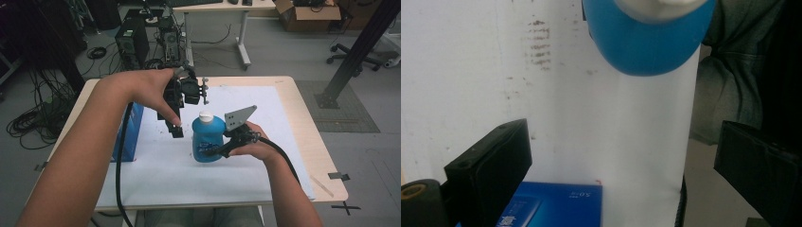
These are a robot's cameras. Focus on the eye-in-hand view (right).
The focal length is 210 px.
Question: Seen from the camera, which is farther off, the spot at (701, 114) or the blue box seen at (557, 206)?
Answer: spot at (701, 114)

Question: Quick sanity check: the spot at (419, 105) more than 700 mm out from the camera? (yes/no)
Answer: No.

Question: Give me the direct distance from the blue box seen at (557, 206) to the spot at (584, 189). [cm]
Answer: 5.5

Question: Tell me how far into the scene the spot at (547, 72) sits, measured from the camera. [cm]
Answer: 31.6

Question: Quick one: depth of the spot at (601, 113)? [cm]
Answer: 33.0

